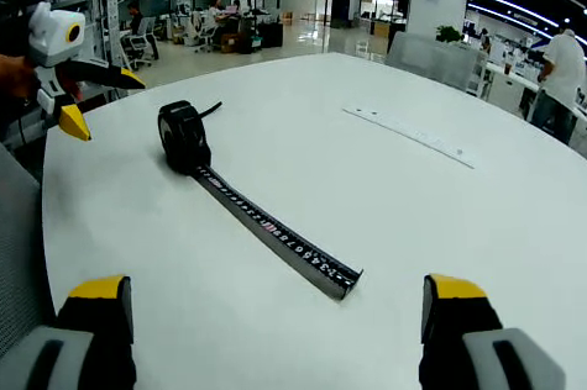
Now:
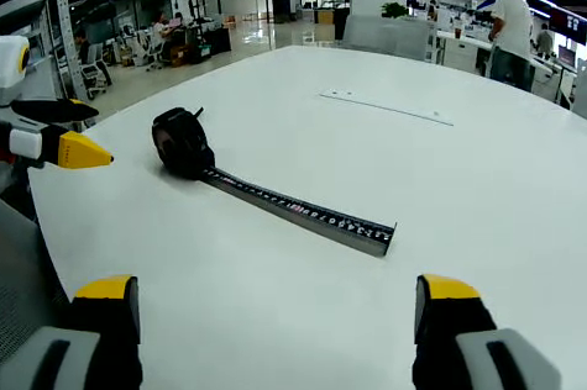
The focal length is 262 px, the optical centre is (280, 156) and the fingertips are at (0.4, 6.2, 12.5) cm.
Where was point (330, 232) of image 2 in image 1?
[294, 261]
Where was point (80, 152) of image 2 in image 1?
[70, 126]
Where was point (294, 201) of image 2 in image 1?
[269, 219]
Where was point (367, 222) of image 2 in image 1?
[334, 260]
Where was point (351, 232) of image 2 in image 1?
[314, 267]
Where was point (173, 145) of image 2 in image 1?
[172, 137]
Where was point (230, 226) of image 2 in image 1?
[207, 230]
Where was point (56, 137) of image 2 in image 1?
[60, 107]
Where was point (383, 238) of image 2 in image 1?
[344, 281]
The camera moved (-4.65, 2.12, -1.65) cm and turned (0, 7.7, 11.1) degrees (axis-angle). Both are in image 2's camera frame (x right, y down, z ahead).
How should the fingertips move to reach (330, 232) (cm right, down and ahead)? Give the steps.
Match in image 1: (294, 261)
Lens distortion: small
With the camera's turn undone = (294, 261) rotated by (0, -7.7, -11.1) degrees = (279, 259)
Parallax in x = 279 - 330 = -51 px
Pixels from centre = 279 - 280 = -1 px
Depth = (focal length × move right - pixels from centre × move ahead) / parallax = (262 × (-4.65) - (-1) × (-1.65)) / (-51) = (-1218.3 - 1.65) / (-51) = -1219.95 / (-51) = 23.9 cm
Right of the camera ≈ 4.7 cm
Down from the camera ≈ 7.3 cm
From the fingertips = (right, down, depth) - fingertips = (4.7, 7.3, 23.9) - (0.4, 6.2, 12.5) = (4.3, 1.1, 11.4) cm
Is that point where the fingertips would close? no
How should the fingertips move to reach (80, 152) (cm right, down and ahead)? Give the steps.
Match in image 1: (70, 126)
Lens distortion: too large to triangulate
Depth ≈ 16.6 cm
Right of the camera ≈ -16.1 cm
Down from the camera ≈ -0.3 cm
From the fingertips = (right, down, depth) - fingertips = (-16.1, -0.3, 16.6) - (0.4, 6.2, 12.5) = (-16.5, -6.5, 4.1) cm
Is that point where the fingertips would close? no
